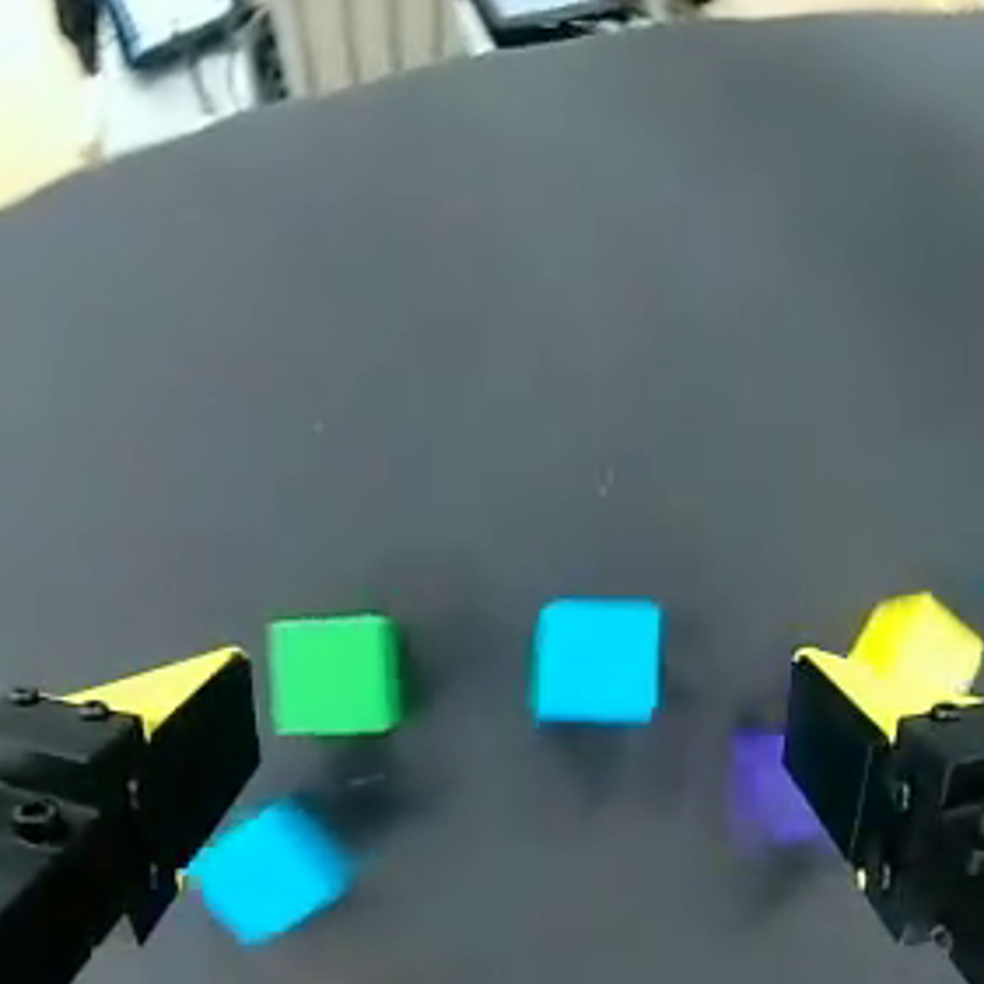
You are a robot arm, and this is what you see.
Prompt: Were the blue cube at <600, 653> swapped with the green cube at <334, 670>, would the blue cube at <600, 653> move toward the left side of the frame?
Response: Yes

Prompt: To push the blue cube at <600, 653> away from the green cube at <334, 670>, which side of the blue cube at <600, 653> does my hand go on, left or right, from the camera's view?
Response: Left

